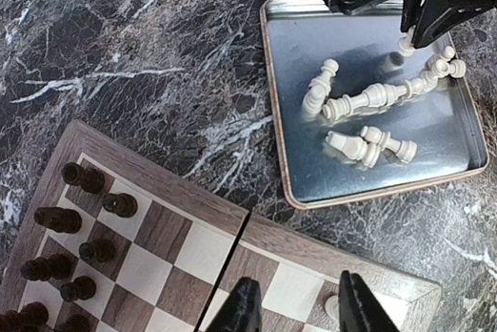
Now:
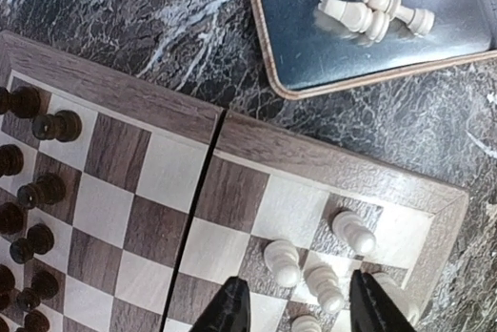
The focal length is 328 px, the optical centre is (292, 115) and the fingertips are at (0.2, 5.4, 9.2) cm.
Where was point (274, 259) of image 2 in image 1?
[276, 328]
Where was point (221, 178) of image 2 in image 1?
[242, 261]
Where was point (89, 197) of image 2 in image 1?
[134, 262]
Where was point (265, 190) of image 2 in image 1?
[275, 273]
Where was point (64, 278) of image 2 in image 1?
[97, 323]
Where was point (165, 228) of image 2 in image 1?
[193, 294]
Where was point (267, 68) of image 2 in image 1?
[283, 184]
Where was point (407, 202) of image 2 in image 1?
[387, 292]
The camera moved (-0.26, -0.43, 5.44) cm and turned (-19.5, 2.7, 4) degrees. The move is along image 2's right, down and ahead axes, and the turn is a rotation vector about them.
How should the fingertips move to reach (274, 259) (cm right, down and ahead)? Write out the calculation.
Match in image 1: (276, 328)
Lens distortion: too large to triangulate
Estimated depth ≈ 13.4 cm
Right of the camera ≈ -0.8 cm
Down from the camera ≈ 6.3 cm
From the fingertips = (right, down, depth) - fingertips = (-0.8, 6.3, 13.4) - (0.2, 5.4, 9.2) = (-1.0, 0.9, 4.2) cm
Between the fingers? no
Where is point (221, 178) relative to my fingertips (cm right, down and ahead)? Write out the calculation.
Match in image 1: (242, 261)
Lens distortion: too large to triangulate
Estimated depth ≈ 14.5 cm
Right of the camera = (x - centre x) · depth / focal length = (221 - 292) · 14.5 / 328 = -3.1 cm
Down from the camera = (y - centre y) · depth / focal length = (178 - 115) · 14.5 / 328 = 2.8 cm
From the fingertips = (right, down, depth) - fingertips = (-3.1, 2.8, 14.5) - (0.2, 5.4, 9.2) = (-3.3, -2.6, 5.3) cm
Between the fingers? no
